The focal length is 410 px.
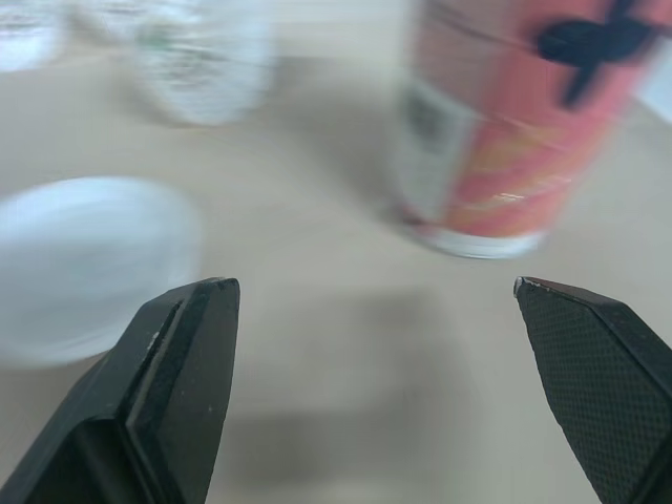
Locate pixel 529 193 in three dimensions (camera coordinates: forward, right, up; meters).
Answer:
(0.117, 0.055, 0.017)

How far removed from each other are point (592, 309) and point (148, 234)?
0.389 feet

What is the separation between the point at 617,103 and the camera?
0.314ft

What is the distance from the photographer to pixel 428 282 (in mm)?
124

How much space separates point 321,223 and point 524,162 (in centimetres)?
6.4

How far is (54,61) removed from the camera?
0.201 metres

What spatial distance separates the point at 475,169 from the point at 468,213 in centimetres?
1.8

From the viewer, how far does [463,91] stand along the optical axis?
0.104 meters

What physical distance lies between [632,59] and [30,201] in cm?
17.5

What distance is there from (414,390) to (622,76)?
0.281 ft

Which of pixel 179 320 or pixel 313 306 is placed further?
pixel 313 306

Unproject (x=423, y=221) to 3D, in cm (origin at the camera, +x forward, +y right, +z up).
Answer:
(14.1, 3.0, 1.1)

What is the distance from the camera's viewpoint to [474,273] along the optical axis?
0.416ft

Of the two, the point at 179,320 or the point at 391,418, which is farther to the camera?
the point at 391,418

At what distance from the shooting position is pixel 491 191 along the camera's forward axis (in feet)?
0.392

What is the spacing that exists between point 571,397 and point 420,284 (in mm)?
53

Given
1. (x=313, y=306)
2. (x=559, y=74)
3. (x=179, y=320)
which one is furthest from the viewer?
(x=313, y=306)

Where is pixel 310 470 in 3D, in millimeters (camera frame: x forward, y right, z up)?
(83, -5, -44)

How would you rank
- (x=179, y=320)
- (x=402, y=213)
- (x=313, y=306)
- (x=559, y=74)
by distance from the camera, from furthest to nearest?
(x=402, y=213) > (x=313, y=306) > (x=559, y=74) > (x=179, y=320)

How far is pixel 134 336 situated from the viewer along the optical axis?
0.065m

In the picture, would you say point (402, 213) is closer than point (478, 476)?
No

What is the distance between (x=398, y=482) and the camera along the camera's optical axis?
8.4 cm

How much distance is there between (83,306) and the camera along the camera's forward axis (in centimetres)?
11.1
